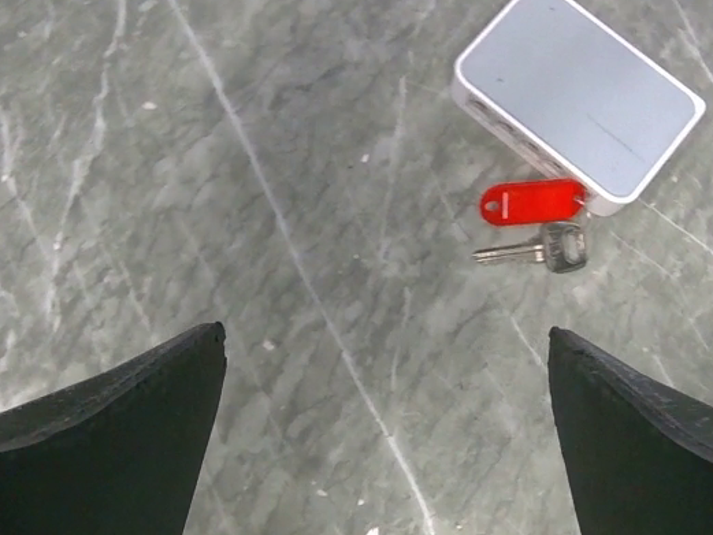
depth of the spot at <457, 449> (cm) ... 26.0
the spot at <244, 368> distance from lens (cm) ... 27.1
viewer distance to the spot at <100, 103> (cm) ... 29.8
the spot at <539, 394> distance to camera (cm) ... 26.2
range to the spot at <630, 278> (cm) ... 27.0
